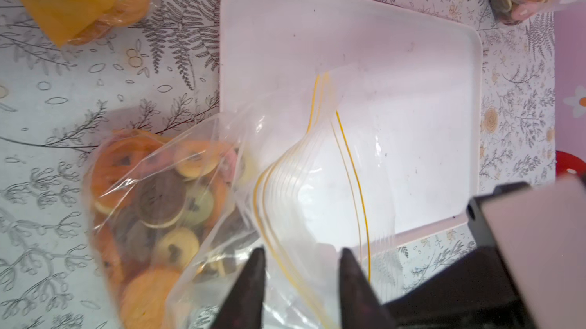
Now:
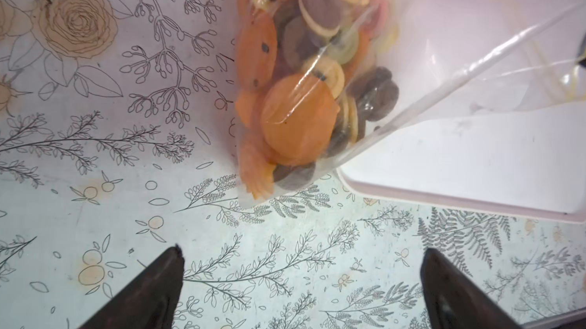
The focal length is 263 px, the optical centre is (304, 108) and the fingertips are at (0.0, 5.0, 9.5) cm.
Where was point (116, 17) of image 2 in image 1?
out of view
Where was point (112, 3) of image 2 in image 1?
out of view
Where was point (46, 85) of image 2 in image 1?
out of view
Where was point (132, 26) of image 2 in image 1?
out of view
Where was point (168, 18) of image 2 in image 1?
[23, 221]
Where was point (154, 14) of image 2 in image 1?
[6, 224]
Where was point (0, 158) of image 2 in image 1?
out of view
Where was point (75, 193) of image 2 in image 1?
out of view
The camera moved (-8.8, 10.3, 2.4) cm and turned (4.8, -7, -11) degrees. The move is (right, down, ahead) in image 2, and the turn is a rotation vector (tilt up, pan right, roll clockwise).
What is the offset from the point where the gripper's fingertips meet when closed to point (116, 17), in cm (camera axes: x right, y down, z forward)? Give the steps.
Match in image 1: out of view, so can't triangulate
Depth by eye ≈ 15.5 cm
Right of the camera ≈ -11.1 cm
Down from the camera ≈ -5.1 cm
From the fingertips = (right, down, depth) - fingertips = (-11.1, -5.1, 15.5) - (0.0, 5.0, 9.5) = (-11.1, -10.1, 6.0) cm
If I closed now, would that point be between the fingertips? no
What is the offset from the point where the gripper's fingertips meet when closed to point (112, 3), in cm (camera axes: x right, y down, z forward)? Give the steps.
Match in image 1: out of view, so can't triangulate
Depth by eye ≈ 15.4 cm
Right of the camera ≈ -11.3 cm
Down from the camera ≈ -5.8 cm
From the fingertips = (right, down, depth) - fingertips = (-11.3, -5.8, 15.4) - (0.0, 5.0, 9.5) = (-11.3, -10.8, 5.9) cm
If I closed now, would that point be between the fingertips? no
